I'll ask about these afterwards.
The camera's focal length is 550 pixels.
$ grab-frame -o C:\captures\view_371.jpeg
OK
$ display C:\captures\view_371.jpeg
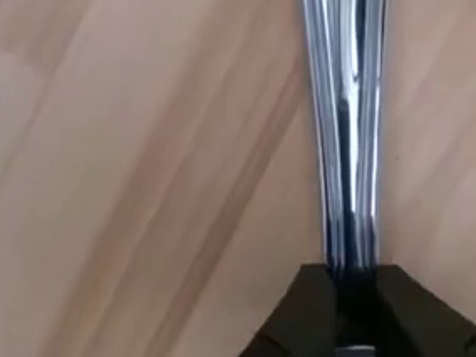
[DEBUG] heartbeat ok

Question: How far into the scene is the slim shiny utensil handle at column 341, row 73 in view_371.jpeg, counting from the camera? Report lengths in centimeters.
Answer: 9.1 cm

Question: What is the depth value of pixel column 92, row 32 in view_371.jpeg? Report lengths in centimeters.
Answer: 9.9 cm

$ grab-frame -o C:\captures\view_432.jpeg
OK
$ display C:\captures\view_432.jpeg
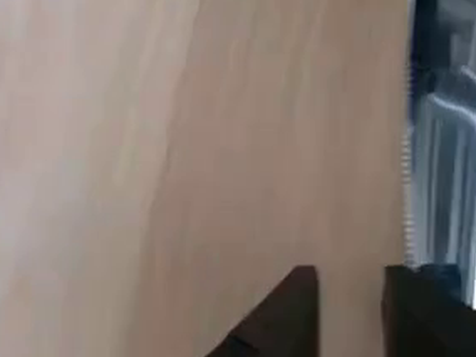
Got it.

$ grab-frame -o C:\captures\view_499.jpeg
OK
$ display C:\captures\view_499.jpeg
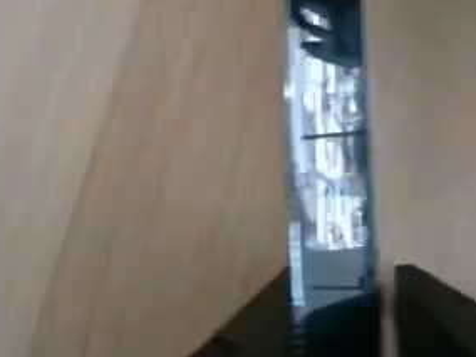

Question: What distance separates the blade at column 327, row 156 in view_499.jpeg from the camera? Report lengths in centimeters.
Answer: 9.3 cm

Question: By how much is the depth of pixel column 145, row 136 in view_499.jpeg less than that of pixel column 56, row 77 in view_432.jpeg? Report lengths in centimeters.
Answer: 3.6 cm

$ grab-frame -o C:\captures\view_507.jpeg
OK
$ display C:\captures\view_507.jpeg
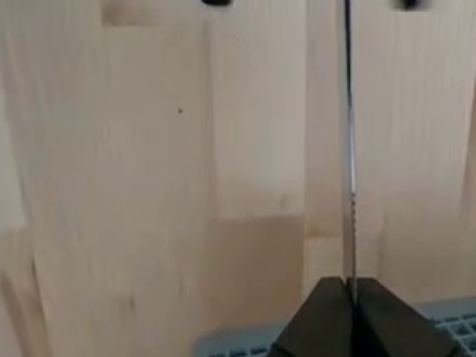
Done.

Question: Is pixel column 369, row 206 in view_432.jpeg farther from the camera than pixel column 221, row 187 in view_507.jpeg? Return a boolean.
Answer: False

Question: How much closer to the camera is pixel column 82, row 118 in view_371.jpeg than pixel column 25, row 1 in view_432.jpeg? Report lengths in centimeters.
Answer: 5.4 cm

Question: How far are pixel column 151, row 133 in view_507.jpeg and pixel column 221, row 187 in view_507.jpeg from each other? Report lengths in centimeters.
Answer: 4.4 cm

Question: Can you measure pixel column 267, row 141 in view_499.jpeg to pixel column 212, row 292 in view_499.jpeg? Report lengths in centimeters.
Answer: 3.2 cm

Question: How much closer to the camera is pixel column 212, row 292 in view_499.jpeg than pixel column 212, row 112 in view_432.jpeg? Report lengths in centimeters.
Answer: 2.7 cm

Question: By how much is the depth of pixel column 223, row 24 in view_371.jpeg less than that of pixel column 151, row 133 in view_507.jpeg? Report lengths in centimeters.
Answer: 17.6 cm

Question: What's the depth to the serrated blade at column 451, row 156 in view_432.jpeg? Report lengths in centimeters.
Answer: 11.3 cm

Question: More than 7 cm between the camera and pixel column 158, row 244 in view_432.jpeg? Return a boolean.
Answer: True

